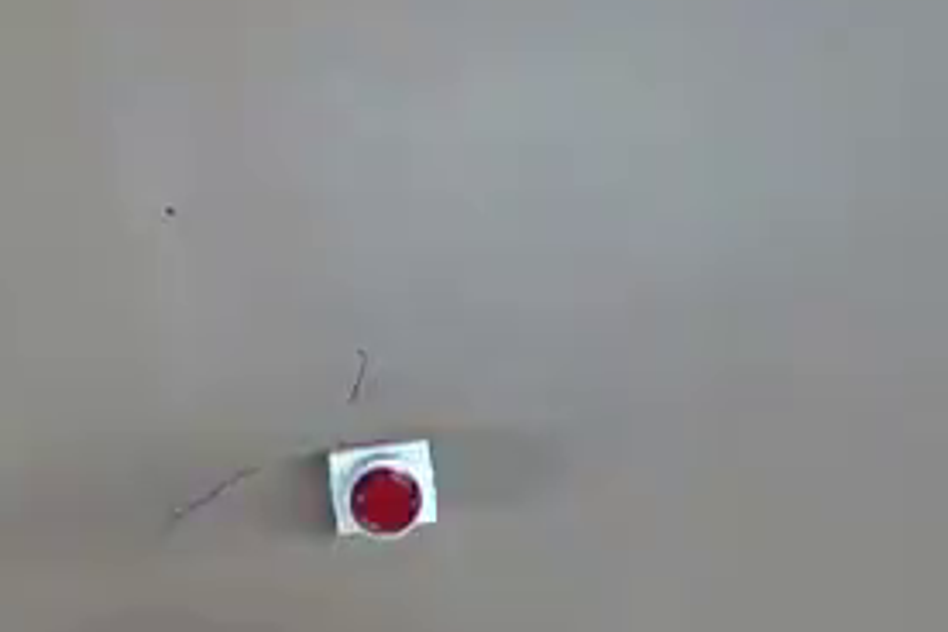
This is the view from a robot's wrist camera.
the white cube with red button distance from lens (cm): 46
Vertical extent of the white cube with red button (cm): 8
